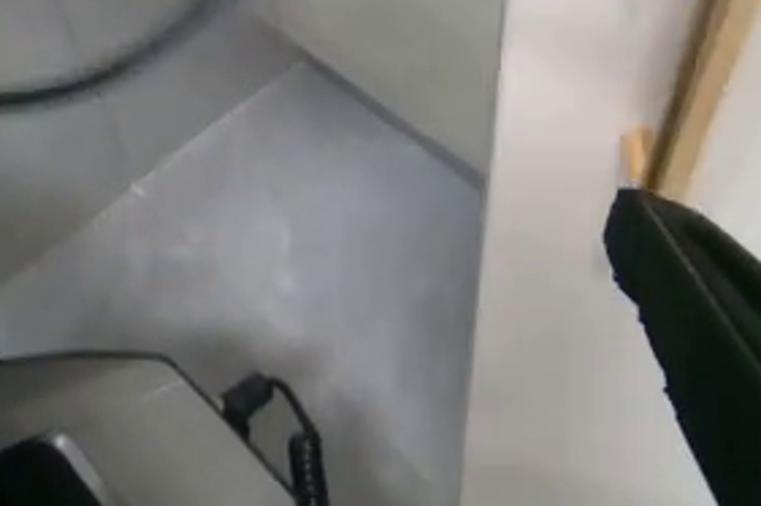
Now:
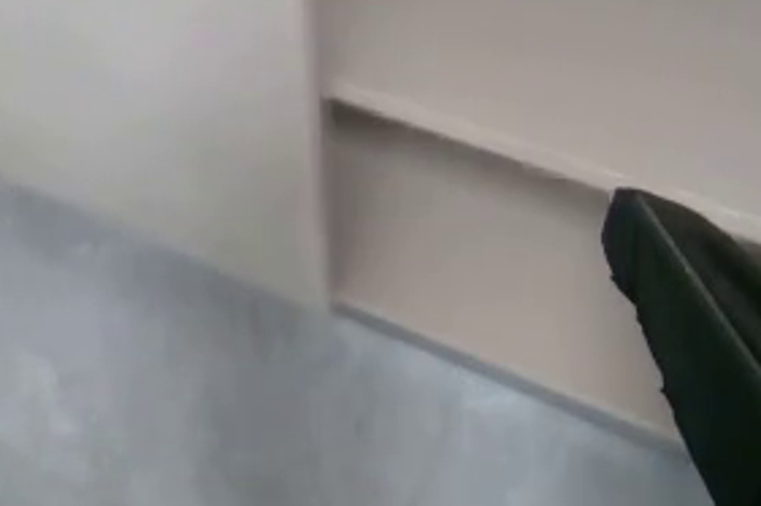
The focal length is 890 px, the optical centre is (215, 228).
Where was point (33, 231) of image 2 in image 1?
[314, 112]
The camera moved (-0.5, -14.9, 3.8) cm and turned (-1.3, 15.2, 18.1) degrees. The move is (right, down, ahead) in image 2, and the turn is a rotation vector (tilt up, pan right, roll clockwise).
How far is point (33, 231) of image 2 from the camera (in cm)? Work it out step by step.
In image 1: (314, 112)
Lens distortion: small
With the camera's turn undone = (314, 112) rotated by (1.3, -15.2, -18.1) degrees = (35, 102)
Disparity in y = 102 - 231 = -129 px
Pixels from centre = 102 - 228 = -126 px
Depth = (focal length * move down - pixels from centre * move ahead) / disparity = (890 * (-14.9) - (-126) * 3.8) / (-129) = (-13261 - (-478.8)) / (-129) = -12782.2 / (-129) = 99.1 cm
